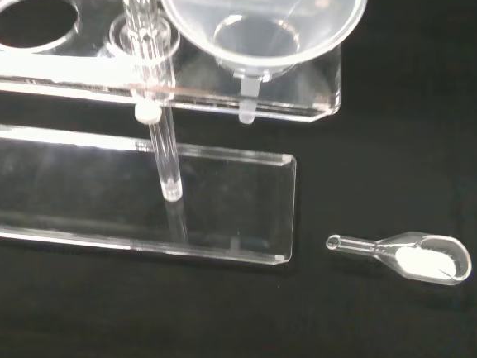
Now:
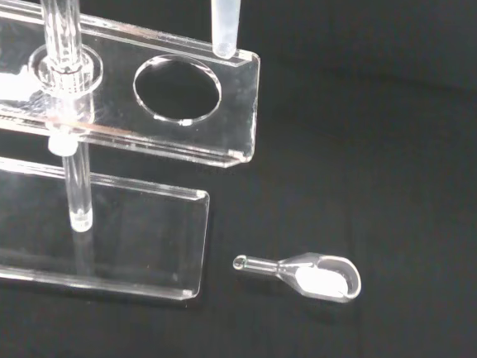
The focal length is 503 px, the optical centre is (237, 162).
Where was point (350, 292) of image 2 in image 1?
[458, 274]
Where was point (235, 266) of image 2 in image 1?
[328, 246]
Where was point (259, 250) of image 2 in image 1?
[355, 229]
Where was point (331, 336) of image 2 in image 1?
[438, 322]
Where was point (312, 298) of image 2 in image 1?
[415, 280]
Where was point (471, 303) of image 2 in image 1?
out of view
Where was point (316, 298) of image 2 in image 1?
[419, 280]
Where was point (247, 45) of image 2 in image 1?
hidden
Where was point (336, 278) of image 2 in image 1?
[442, 259]
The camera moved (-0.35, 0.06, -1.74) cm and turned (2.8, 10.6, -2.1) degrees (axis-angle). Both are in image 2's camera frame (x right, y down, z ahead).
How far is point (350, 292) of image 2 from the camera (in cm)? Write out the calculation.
Match in image 1: (458, 274)
Lens distortion: small
Corrected for the turn = (458, 274) rotated by (-2.8, -10.6, 2.1) degrees = (352, 299)
Shift in y = 299 - 292 = 7 px, too small to triangulate
Depth by eye ≈ 42.1 cm
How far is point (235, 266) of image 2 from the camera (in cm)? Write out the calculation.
Match in image 1: (328, 246)
Lens distortion: small
Corrected for the turn = (328, 246) rotated by (-2.8, -10.6, 2.1) degrees = (231, 272)
Shift in y = 272 - 266 = 6 px, too small to triangulate
Depth by eye ≈ 41.7 cm
